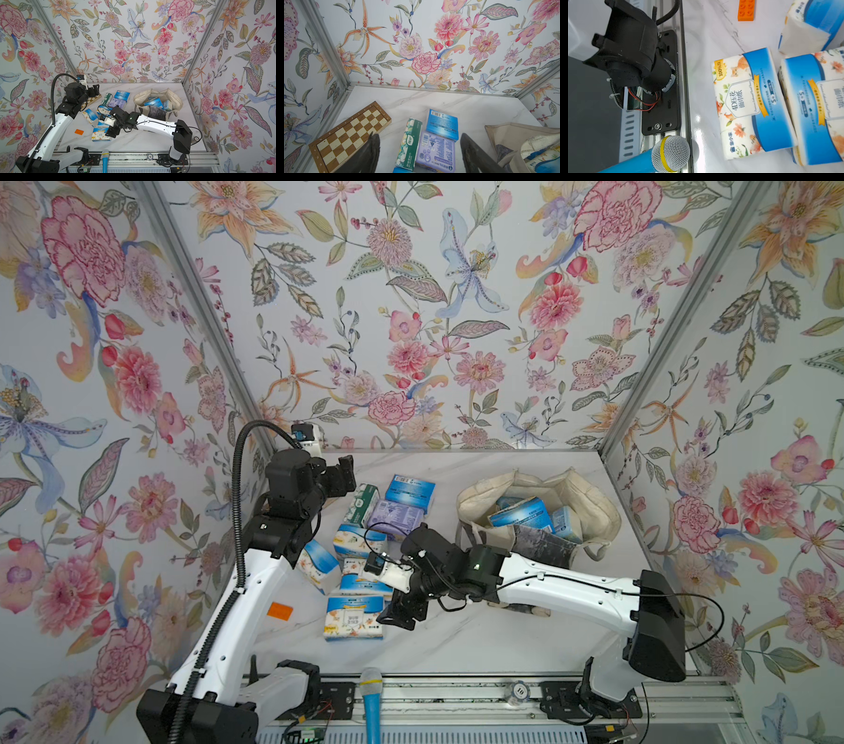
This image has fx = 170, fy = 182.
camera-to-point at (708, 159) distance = 271 millimetres
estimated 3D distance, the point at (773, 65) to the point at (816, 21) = 74 millimetres
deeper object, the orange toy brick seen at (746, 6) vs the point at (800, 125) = the orange toy brick seen at (746, 6)
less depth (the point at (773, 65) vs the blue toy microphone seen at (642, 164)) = the point at (773, 65)
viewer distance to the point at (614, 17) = 208 millimetres
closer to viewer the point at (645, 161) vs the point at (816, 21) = the point at (816, 21)
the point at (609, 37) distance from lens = 202 millimetres
